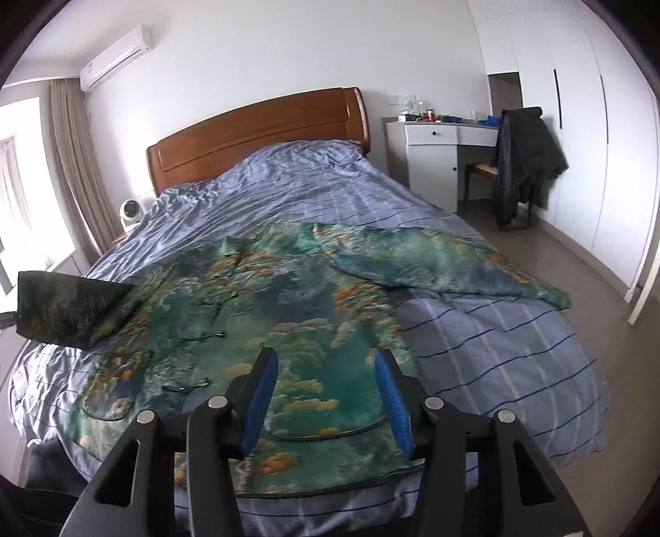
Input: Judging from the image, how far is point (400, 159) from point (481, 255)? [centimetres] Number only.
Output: 160.6
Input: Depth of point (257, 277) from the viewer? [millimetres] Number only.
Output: 462
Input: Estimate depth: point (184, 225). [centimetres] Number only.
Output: 100.3
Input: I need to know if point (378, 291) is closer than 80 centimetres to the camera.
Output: Yes
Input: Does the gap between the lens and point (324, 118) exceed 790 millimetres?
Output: Yes
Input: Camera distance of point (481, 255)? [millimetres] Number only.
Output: 356
